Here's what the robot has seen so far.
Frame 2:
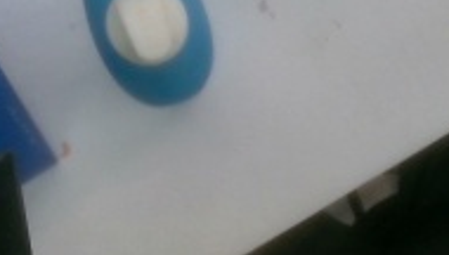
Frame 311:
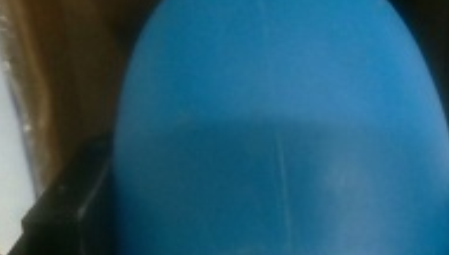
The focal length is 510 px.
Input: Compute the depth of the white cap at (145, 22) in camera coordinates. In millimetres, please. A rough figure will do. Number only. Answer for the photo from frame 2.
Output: 199
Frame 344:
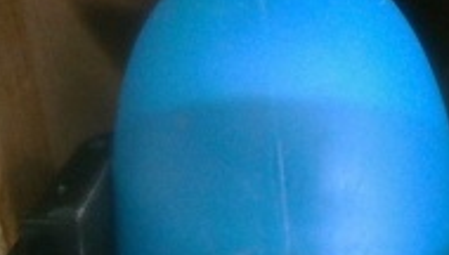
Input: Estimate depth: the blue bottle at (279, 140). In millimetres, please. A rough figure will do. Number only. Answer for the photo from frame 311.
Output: 75
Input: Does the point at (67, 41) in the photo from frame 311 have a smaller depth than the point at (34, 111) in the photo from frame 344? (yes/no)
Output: No.
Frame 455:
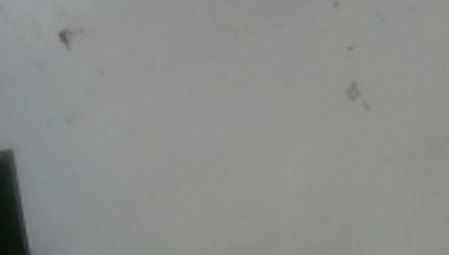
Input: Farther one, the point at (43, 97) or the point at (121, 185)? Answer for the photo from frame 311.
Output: point at (43, 97)
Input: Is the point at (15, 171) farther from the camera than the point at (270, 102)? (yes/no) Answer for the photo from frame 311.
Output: Yes.
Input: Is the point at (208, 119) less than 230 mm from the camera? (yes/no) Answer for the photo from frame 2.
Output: No.
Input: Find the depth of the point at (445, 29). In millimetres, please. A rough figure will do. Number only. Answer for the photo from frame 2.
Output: 412
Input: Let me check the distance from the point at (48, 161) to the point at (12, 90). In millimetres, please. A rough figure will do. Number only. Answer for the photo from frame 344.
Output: 15
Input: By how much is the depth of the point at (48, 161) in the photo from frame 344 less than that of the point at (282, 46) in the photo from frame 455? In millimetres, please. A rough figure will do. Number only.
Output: 173
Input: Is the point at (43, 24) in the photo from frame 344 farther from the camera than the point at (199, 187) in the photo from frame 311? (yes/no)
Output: Yes.
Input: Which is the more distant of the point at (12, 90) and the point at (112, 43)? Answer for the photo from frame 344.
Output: point at (112, 43)
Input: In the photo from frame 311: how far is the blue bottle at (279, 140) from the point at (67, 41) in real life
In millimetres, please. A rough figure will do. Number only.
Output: 72
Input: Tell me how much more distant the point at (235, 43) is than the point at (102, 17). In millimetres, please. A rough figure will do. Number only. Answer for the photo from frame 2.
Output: 182
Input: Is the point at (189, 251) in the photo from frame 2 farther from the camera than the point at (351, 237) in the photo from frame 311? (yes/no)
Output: Yes.
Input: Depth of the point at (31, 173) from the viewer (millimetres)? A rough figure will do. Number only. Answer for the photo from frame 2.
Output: 348
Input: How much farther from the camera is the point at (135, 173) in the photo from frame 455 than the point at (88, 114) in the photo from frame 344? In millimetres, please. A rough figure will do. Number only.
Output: 162
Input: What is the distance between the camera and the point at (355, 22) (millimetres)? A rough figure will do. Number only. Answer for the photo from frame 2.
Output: 406
